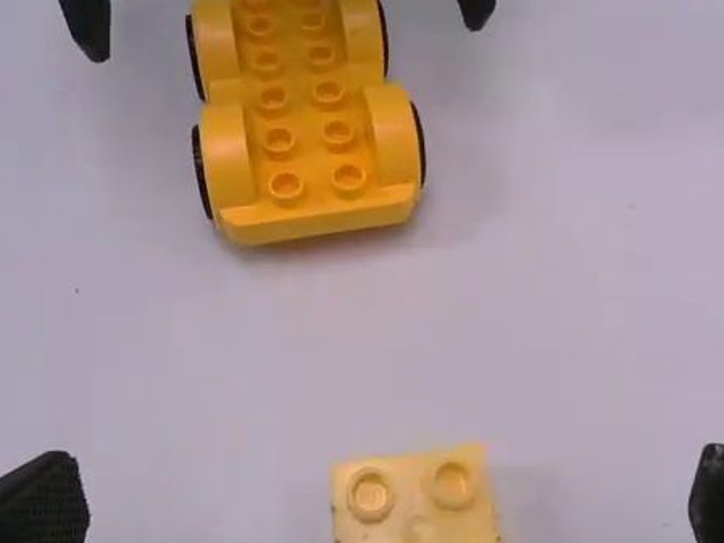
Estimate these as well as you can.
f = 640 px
Sweeping sideways from the photo's centre, which direction gets you to the edge without ever passing the black wheel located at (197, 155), left or right?
right
If you had to nudge the black wheel out of the gripper's reach, which direction, right or left, in the camera frame would you nudge it?
left
